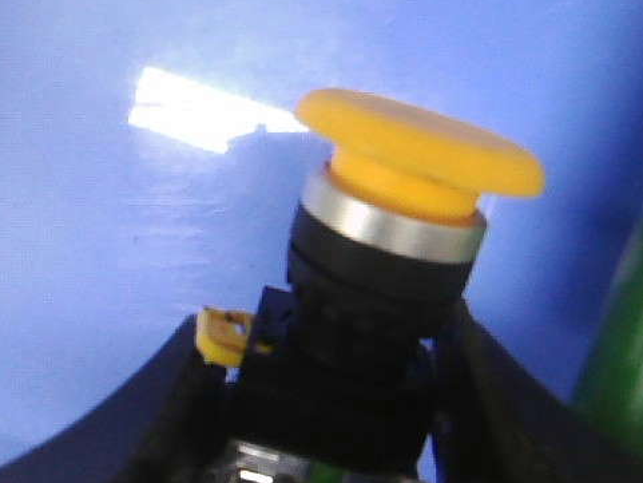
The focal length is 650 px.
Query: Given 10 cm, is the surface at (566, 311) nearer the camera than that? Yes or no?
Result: No
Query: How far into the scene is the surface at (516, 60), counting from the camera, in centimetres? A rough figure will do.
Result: Depth: 19 cm.
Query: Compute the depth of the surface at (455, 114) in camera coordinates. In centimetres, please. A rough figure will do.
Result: Maybe 19 cm.
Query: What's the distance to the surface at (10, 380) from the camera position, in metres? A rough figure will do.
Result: 0.20 m, roughly.
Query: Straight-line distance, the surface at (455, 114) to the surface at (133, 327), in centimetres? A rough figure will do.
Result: I get 12 cm.
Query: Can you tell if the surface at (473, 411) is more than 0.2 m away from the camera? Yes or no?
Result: No
